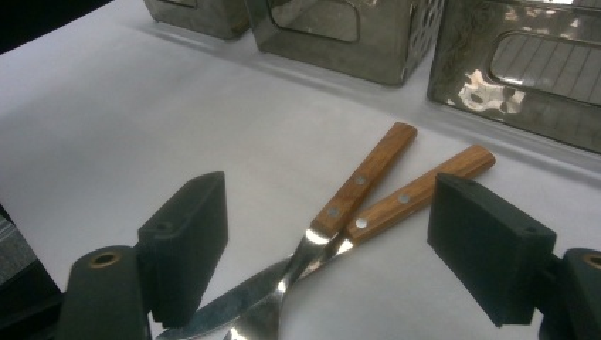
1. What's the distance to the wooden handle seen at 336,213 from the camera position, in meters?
0.157
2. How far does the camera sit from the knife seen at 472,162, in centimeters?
17.5
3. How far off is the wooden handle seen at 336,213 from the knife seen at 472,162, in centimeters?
8.6
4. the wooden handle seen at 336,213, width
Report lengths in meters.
0.013
